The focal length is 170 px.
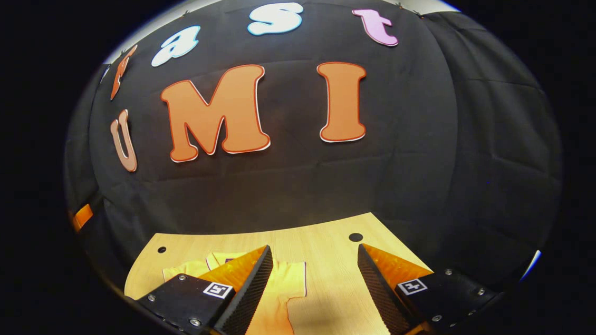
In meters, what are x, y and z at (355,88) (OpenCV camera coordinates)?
(0.174, -0.284, 0.453)

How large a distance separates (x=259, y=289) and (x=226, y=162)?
0.48m

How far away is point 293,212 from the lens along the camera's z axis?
0.60 meters

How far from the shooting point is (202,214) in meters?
0.57

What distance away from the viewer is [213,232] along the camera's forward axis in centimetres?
60.3

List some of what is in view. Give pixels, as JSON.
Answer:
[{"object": "shirt", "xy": [277, 316]}]

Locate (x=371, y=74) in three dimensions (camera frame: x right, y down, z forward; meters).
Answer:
(0.232, -0.352, 0.437)

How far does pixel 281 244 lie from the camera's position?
0.54 metres

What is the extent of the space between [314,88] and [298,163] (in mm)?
269

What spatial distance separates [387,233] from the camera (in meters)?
0.49

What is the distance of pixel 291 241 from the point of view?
54.6 centimetres

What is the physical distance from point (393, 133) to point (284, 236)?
0.59 metres

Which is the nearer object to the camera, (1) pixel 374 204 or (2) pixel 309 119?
(2) pixel 309 119

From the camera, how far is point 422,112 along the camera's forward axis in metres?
0.47

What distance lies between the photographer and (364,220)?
60.1 centimetres

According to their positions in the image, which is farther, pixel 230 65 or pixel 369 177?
pixel 369 177

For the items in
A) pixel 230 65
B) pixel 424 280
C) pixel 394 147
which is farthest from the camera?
pixel 394 147

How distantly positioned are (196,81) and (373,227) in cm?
82.9
